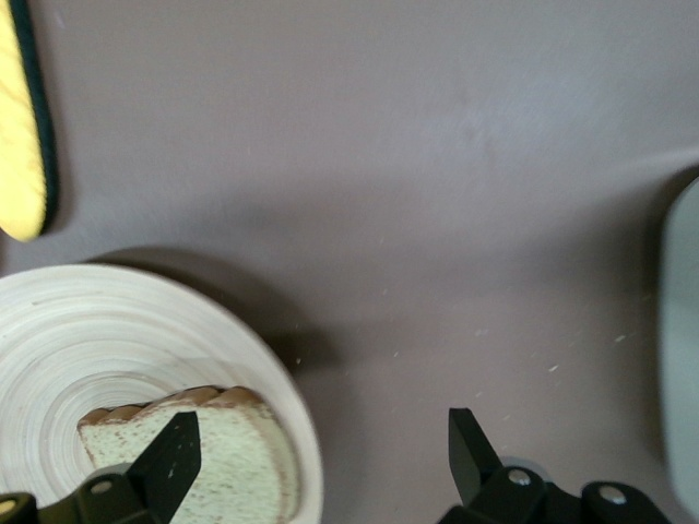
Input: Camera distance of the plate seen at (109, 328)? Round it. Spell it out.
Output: eleven inches
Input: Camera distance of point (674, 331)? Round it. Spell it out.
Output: ten inches
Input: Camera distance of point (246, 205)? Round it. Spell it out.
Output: eleven inches
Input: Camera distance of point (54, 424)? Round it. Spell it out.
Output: twelve inches
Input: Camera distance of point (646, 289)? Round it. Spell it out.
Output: eleven inches
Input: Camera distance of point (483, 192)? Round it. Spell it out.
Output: eleven inches
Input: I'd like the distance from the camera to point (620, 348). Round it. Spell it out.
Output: eleven inches
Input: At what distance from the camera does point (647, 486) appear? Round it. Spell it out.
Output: twelve inches
